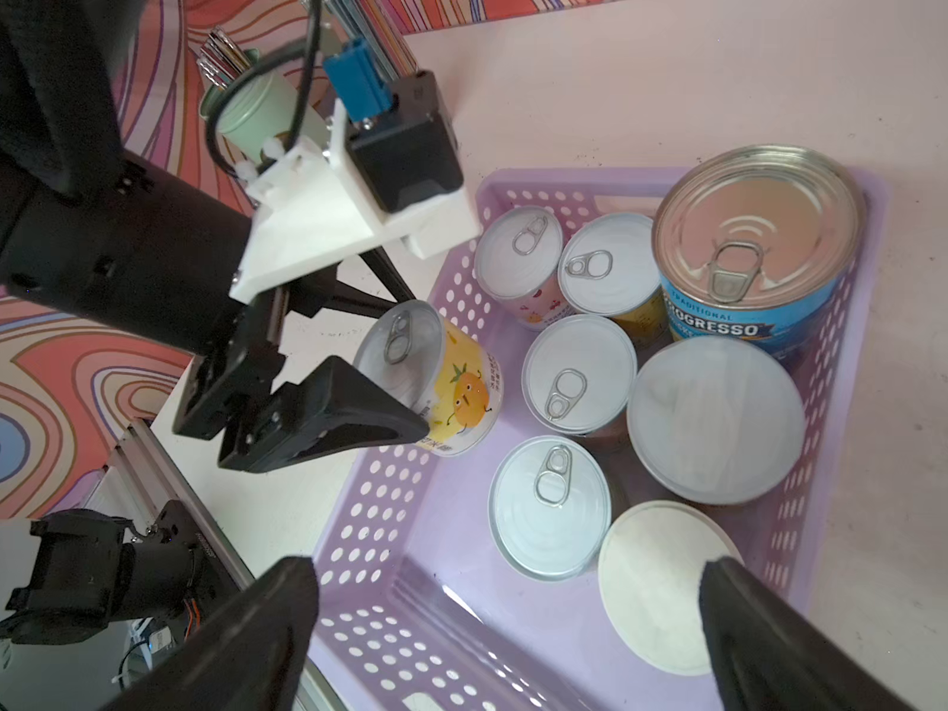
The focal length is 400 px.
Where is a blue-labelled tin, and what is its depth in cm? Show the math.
Location: (759, 320)
Endpoints: (738, 338), (773, 145)
Size in the image = √((773 − 738)² + (338 − 145)²) = 196 px
Real size ≈ 9.1 cm
Depth = focal length × real size / size in the image = 400 × 9.1 / 196 = 18.6 cm
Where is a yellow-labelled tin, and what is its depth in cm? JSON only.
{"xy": [463, 384], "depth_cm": 23.8}
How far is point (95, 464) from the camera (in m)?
0.578
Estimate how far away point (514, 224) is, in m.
0.330
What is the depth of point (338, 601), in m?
0.284
